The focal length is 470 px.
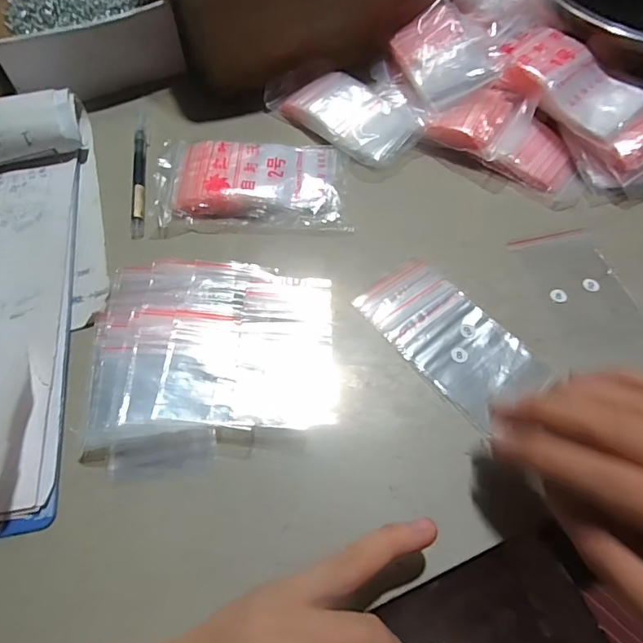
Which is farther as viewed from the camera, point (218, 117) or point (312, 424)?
point (218, 117)

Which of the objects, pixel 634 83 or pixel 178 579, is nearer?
pixel 178 579

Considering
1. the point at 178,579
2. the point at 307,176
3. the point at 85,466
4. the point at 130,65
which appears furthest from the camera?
the point at 130,65

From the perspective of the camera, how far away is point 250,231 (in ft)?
1.17

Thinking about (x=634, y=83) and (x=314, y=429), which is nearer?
(x=314, y=429)

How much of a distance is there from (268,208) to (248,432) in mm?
168

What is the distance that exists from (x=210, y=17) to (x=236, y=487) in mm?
355

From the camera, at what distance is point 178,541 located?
0.24 meters

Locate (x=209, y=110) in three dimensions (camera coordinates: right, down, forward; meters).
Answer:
(-0.103, -0.194, 0.415)

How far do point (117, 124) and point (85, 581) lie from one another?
1.178 ft

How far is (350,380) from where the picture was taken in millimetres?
290

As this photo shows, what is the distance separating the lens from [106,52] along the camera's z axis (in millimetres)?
474

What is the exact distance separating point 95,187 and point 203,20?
0.16 metres

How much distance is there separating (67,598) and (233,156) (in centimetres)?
30.5

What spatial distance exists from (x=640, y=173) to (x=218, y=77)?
13.53 inches

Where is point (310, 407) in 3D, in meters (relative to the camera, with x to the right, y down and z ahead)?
(-0.007, 0.051, 0.284)

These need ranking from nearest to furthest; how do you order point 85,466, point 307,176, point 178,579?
1. point 178,579
2. point 85,466
3. point 307,176

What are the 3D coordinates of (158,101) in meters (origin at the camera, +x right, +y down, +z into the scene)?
(-0.155, -0.209, 0.426)

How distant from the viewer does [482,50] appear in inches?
15.02

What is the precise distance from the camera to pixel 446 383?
0.29 meters

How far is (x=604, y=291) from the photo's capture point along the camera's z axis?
0.33m

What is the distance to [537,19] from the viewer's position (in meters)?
0.40

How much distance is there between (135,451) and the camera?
26.8cm
